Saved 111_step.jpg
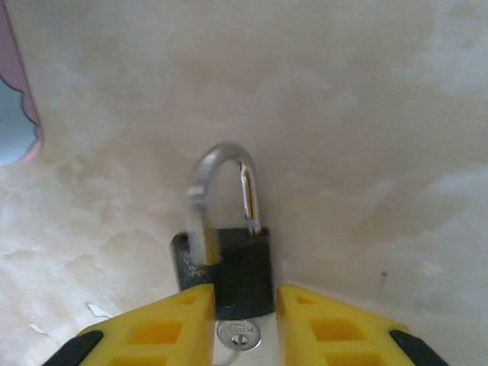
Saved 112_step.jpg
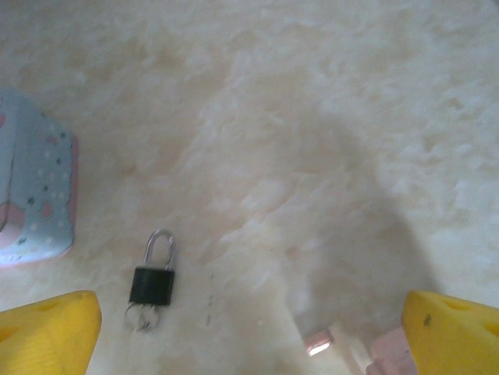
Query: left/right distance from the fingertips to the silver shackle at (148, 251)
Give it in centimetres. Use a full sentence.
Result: The horizontal offset in the image from the tool tip to the silver shackle at (148, 251) is 8.6 cm to the left.
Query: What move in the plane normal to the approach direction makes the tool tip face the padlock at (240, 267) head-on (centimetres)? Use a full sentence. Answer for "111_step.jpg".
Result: Aligning the claw with the padlock at (240, 267) in the gripper's frame takes 0.2 cm to the left and 0.9 cm up.
